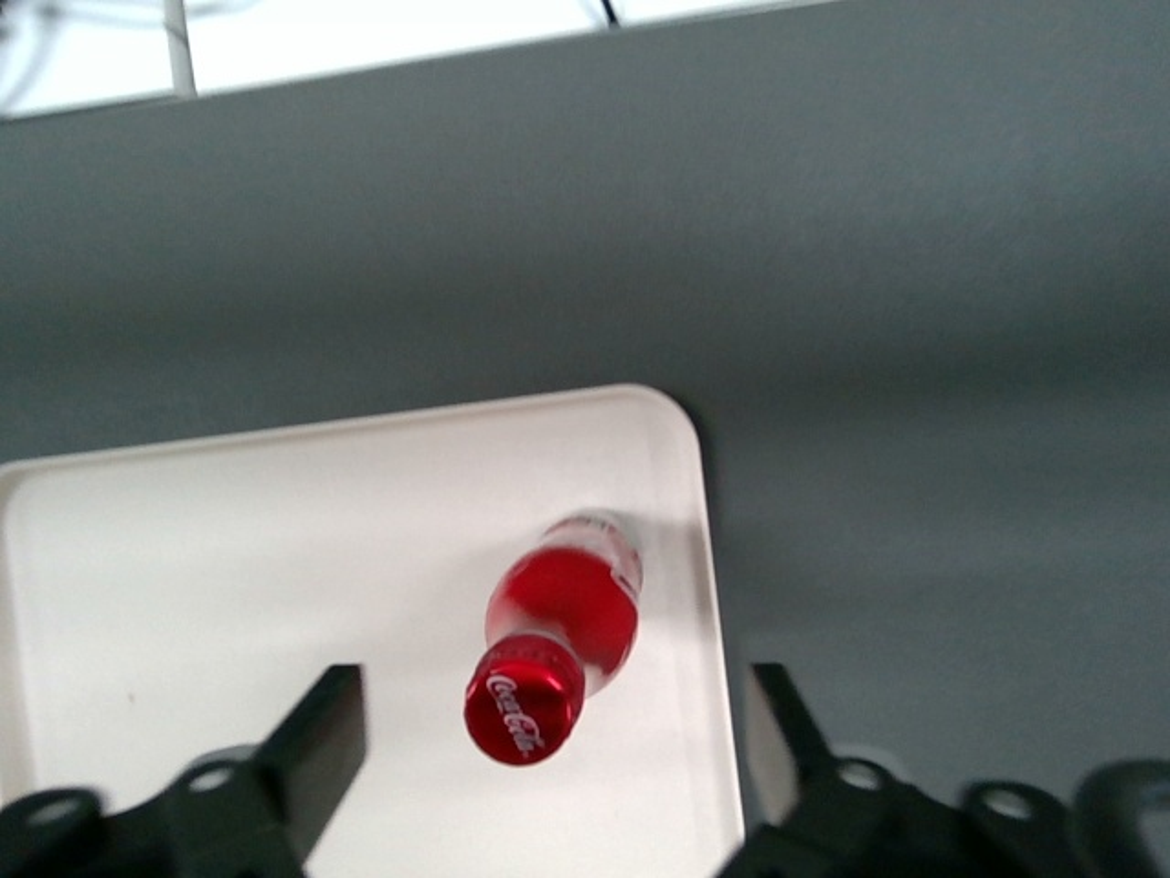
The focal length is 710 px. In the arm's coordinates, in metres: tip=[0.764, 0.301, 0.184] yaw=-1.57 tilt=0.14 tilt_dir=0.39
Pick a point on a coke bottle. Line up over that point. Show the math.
Coke bottle: at (553, 631)
Going straight down, the gripper lands at: (583, 591)
Gap right in the picture ≈ -0.008 m
Gap up in the picture ≈ -0.008 m
Picture right, in the arm's axes = (cos(yaw), sin(yaw)) = (cos(-1.57), sin(-1.57)) = (0.001, -1.000)
Picture up, in the arm's axes = (-sin(yaw), cos(yaw)) = (1.000, 0.001)
Move = gap right × picture right + gap up × picture up = -0.008 × (0.001, -1.000) + (-0.008) × (1.000, 0.001) = (-0.008, 0.008) m
New position = tip + move = (0.764, 0.301) + (-0.008, 0.008) = (0.756, 0.309) m
Length of the move = √((-0.008)² + 0.008²) = 0.011 m
Lined up before the move (within 0.02 m)? 0.011 < 0.02, so yes
